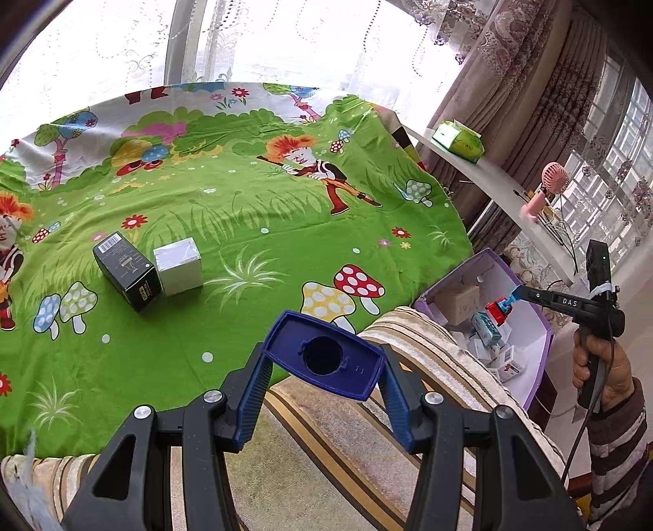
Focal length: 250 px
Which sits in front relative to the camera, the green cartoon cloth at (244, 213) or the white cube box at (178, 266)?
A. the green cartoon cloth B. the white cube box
B. the white cube box
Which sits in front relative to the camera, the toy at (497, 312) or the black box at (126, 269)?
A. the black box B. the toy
A. the black box
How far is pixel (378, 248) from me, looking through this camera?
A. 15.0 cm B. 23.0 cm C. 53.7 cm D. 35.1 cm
D. 35.1 cm
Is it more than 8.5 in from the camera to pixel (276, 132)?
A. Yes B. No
A. Yes
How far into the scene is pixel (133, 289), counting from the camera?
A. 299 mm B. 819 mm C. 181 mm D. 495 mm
C. 181 mm
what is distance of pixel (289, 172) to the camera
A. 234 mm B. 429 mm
B. 429 mm
